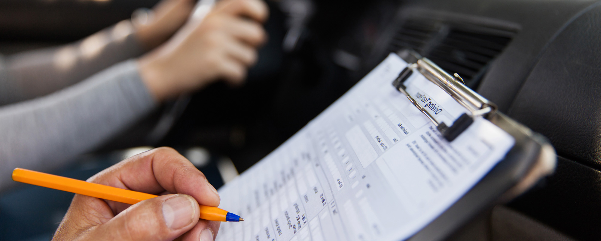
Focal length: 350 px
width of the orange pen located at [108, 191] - 0.8 centimeters
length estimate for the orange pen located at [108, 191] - 13.5 centimeters
